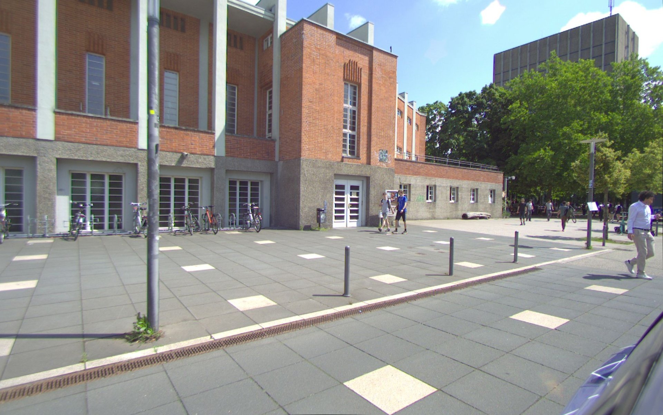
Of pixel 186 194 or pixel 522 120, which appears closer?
pixel 186 194

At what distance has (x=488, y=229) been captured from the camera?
716 inches

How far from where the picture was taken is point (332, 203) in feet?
53.0

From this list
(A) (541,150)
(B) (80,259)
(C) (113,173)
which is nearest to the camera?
(B) (80,259)

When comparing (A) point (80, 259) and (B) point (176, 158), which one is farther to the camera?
(B) point (176, 158)

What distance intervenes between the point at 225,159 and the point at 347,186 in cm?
599

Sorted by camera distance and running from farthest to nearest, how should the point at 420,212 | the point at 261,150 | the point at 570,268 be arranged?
the point at 420,212, the point at 261,150, the point at 570,268

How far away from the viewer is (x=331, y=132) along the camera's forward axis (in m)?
16.1

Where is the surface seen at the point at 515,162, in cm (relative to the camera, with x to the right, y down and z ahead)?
(2090, -437, 3796)

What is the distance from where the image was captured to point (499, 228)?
1946 centimetres

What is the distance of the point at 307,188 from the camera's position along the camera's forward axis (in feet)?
50.1

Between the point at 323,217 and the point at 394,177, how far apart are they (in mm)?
5557

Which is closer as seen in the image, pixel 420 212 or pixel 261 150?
pixel 261 150

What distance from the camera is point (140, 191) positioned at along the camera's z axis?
13.2m

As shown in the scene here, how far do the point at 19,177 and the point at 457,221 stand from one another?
2272cm

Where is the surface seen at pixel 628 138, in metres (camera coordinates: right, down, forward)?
(33.02, -6.89, 37.53)

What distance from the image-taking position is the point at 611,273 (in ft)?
25.7

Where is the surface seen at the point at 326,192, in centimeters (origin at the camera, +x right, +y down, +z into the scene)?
(-2, -51, 1596)

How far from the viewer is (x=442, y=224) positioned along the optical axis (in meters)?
20.2

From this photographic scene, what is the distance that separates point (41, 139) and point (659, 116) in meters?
56.5

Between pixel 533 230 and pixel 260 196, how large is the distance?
14.9 m

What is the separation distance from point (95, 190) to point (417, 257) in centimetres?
1210

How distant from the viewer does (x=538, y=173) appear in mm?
35389
